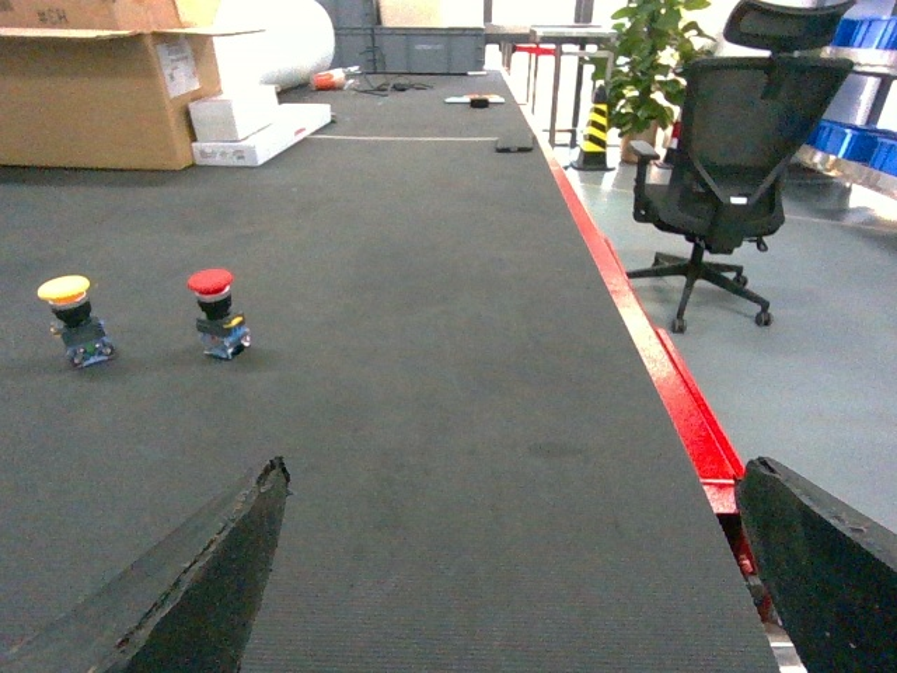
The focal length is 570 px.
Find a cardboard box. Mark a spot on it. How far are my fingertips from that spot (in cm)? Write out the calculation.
Where the fingertips would meet: at (508, 476), depth ≈ 10.1 cm
Cardboard box: at (231, 115), depth ≈ 113.0 cm
Ahead = object depth - fingertip depth = 113.0 - 10.1 = 102.9 cm
Right of the fingertips ≈ -46.3 cm
Down from the fingertips ≈ -49.2 cm
Straight-line distance = √(ahead² + right² + down²) = √(102.9² + (-46.3)² + (-49.2)²) = 123.1 cm
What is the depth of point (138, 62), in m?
1.023
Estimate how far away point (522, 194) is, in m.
1.016
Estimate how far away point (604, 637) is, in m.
0.305
